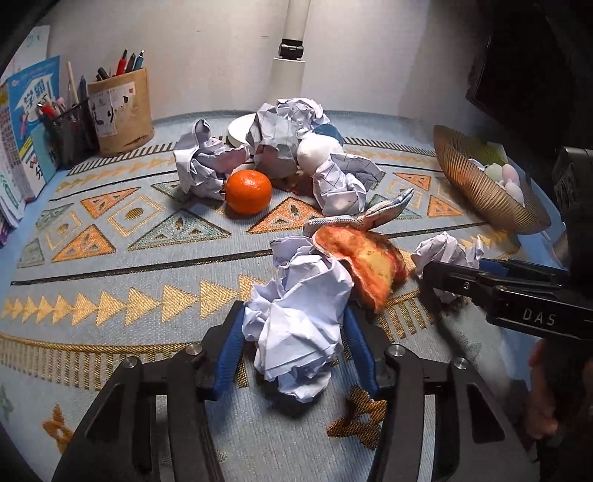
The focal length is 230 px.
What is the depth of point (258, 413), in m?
0.10
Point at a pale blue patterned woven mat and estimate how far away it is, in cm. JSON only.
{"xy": [111, 267], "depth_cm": 13.4}
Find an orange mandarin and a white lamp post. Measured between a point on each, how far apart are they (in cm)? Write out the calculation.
Orange mandarin: at (248, 192), depth ≈ 16.8 cm
White lamp post: at (291, 56), depth ≈ 22.8 cm
Gap across the image ≈ 22.0 cm
Depth gap = 22.8 − 16.8 = 6.0 cm
Total distance = √(gap across the image² + depth gap²) = √(22.0² + 6.0²) = 22.8 cm
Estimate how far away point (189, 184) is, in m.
0.16
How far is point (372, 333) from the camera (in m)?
0.09
